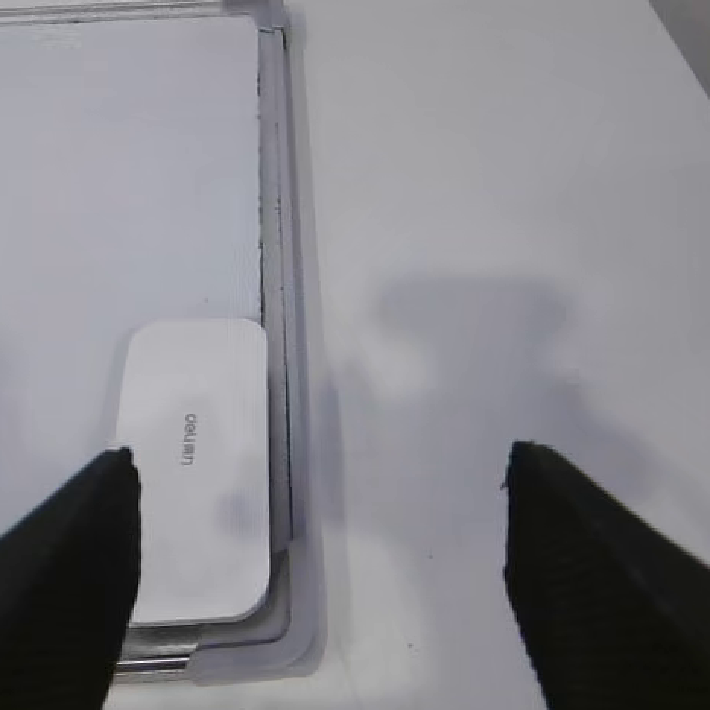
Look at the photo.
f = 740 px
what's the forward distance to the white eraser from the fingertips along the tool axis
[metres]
Approx. 0.141 meters.
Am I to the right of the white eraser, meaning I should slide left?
yes
